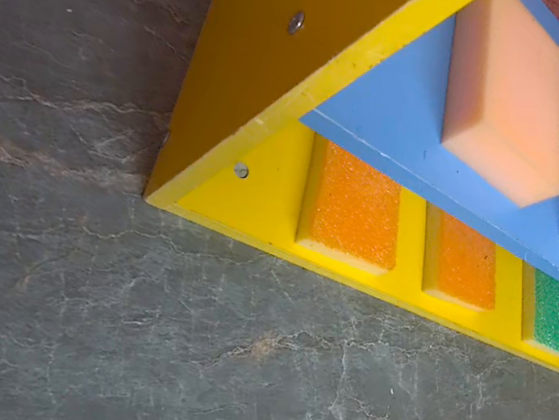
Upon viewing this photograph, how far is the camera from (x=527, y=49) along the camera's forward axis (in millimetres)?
284

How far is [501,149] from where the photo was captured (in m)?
0.257

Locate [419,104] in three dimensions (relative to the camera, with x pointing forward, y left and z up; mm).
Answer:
(267, -70, 49)

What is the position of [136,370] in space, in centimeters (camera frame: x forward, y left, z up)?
(31.5, 6.7, -7.7)

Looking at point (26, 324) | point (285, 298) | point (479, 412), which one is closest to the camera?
point (26, 324)

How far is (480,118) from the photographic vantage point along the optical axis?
0.816 ft

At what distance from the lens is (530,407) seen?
1.548 feet

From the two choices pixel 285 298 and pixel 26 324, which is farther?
pixel 285 298

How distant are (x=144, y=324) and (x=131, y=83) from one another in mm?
129

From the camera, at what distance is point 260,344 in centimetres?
35.3

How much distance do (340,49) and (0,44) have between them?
0.658ft

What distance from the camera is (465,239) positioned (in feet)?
1.418

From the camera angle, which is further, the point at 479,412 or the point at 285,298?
the point at 479,412

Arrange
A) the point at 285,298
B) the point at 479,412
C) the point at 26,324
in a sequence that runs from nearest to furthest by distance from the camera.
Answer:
the point at 26,324
the point at 285,298
the point at 479,412

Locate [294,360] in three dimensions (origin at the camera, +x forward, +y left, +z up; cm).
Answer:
(36.1, -1.3, -9.0)

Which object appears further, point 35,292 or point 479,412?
point 479,412

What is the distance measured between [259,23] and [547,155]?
0.531 ft

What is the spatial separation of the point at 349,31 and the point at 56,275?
19.1cm

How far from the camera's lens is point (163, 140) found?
0.354 meters

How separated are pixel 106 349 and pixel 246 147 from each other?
12.3 centimetres

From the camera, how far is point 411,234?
42.7 cm

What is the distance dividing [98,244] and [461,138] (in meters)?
0.194

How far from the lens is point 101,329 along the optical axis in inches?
12.33
